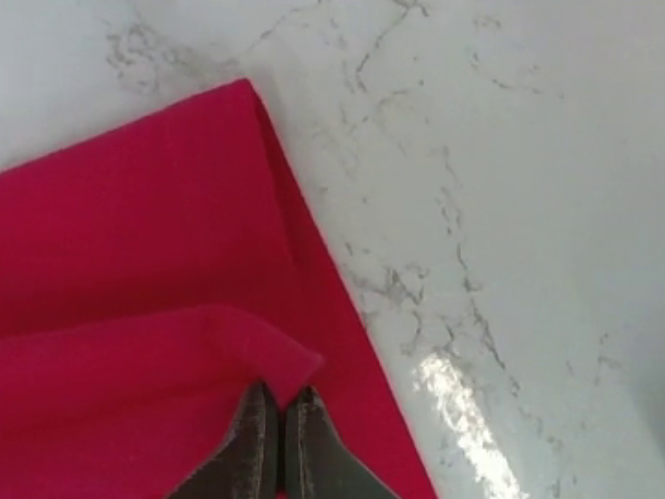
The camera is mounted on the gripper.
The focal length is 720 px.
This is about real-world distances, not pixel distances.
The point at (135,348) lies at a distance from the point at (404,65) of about 9.8 centimeters.
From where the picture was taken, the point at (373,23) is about 18.6 centimeters away.
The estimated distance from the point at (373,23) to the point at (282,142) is 3.8 centimeters.
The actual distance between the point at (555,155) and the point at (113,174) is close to 11.1 centimeters.
